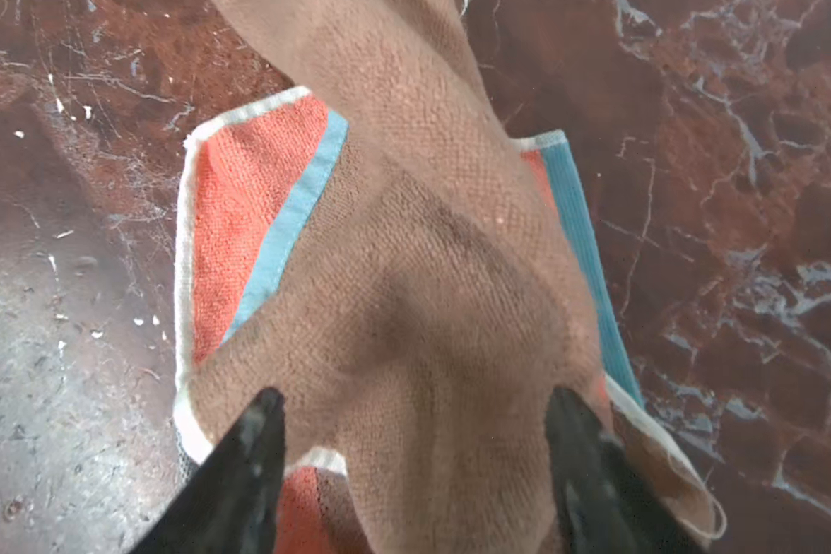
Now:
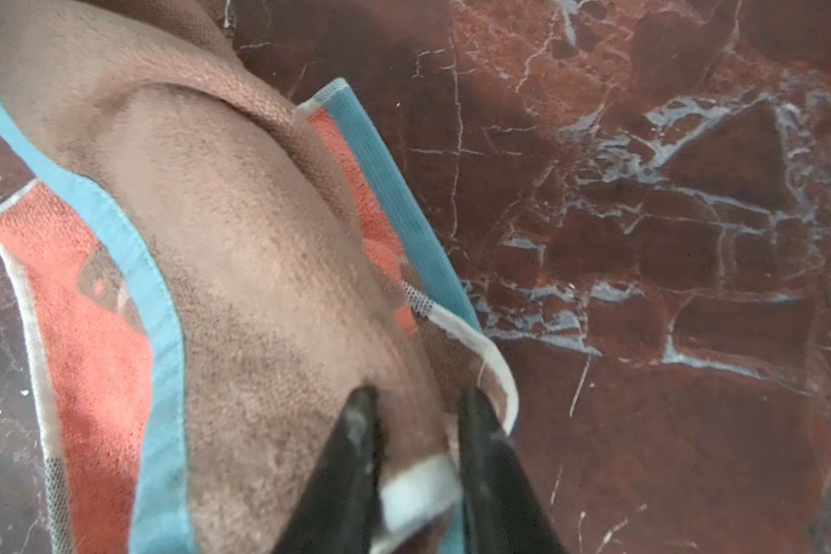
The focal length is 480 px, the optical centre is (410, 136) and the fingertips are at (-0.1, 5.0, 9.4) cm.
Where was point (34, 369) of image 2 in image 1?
[178, 297]
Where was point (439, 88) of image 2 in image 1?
[637, 175]
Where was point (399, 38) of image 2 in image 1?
[612, 116]
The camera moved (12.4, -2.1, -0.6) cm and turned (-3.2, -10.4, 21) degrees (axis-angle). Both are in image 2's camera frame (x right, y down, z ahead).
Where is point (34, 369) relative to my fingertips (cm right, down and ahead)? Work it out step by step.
In image 1: (178, 297)
Lens distortion: small
With the camera's turn undone = (178, 297) rotated by (3.2, 10.4, -21) degrees = (341, 312)
Disparity in x = 341 − 34 = 307 px
Pixels from centre = 341 − 410 = -69 px
Depth = (focal length × move right − pixels from centre × move ahead) ÷ disparity = (480 × 12.4 − (-69) × (-0.6)) ÷ 307 = (5952 − 41.4) ÷ 307 = 5910.6 ÷ 307 = 19.3 cm
Right of the camera ≈ -15.2 cm
Down from the camera ≈ 8.8 cm
From the fingertips = (right, down, depth) − fingertips = (-15.2, 8.8, 19.3) − (-0.1, 5.0, 9.4) = (-15.1, 3.8, 9.9) cm
Between the fingers? no
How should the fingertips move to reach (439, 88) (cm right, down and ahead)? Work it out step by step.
In image 1: (637, 175)
Lens distortion: small
With the camera's turn undone = (637, 175) rotated by (3.2, 10.4, -21) degrees = (747, 41)
Disparity in x = 747 − 439 = 308 px
Pixels from centre = 747 − 410 = 337 px
Depth = (focal length × move right − pixels from centre × move ahead) ÷ disparity = (480 × 12.4 − 337 × (-0.6)) ÷ 308 = (5952 − (-202.2)) ÷ 308 = 6154.2 ÷ 308 = 20.0 cm
Right of the camera = (x − centre x) × depth ÷ focal length = (439 − 410) × 20.0 ÷ 480 = 1.2 cm
Down from the camera = (y − centre y) × depth ÷ focal length = (88 − 136) × 20.0 ÷ 480 = -2.0 cm
From the fingertips = (right, down, depth) − fingertips = (1.2, -2.0, 20.0) − (-0.1, 5.0, 9.4) = (1.3, -7.0, 10.6) cm
Between the fingers? no
